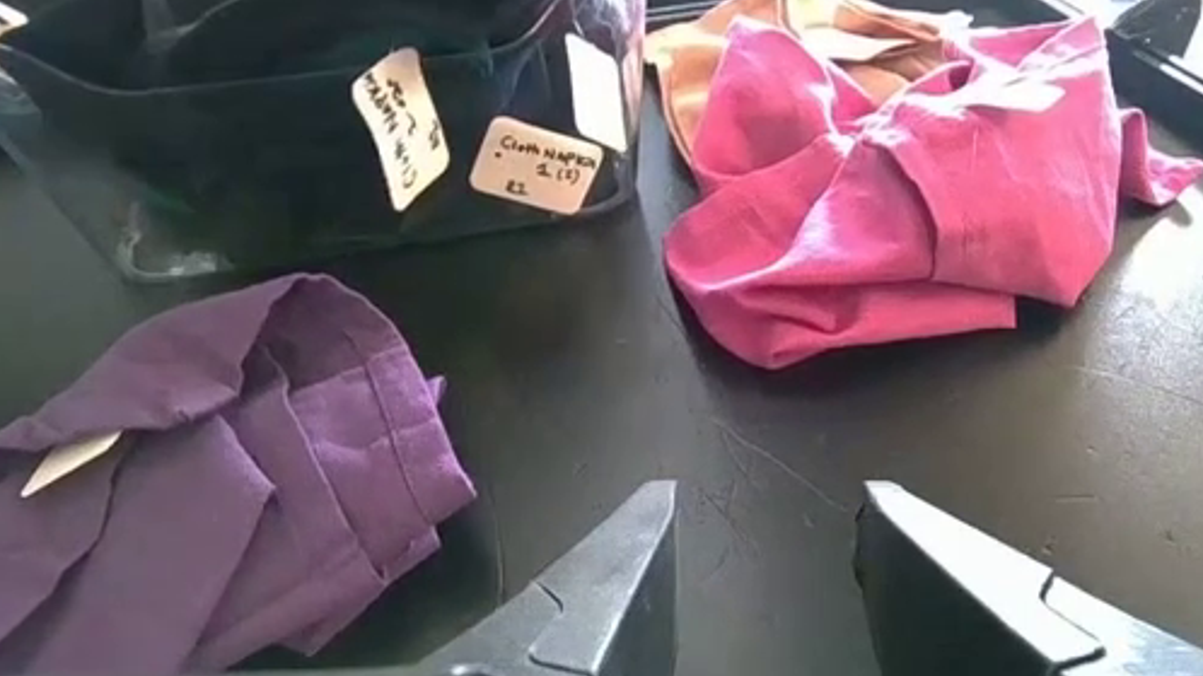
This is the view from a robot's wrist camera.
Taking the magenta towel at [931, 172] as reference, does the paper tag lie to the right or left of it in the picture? Left
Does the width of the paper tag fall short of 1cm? Nope
